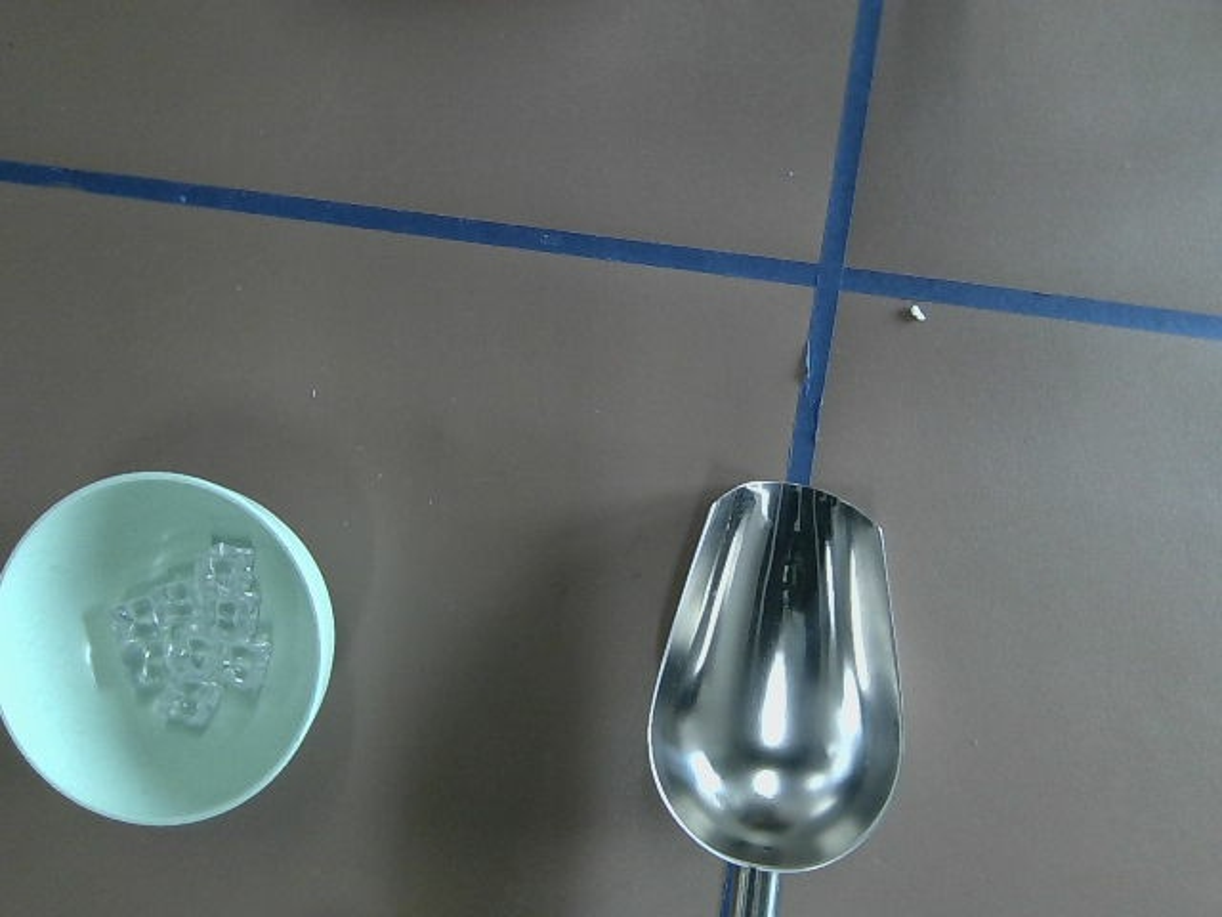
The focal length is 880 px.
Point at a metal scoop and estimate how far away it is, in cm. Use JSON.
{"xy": [774, 717], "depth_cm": 34.8}
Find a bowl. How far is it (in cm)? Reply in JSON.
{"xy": [100, 740], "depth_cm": 36.7}
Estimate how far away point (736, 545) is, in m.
0.359
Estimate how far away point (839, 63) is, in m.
0.373
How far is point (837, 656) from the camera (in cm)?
35.0
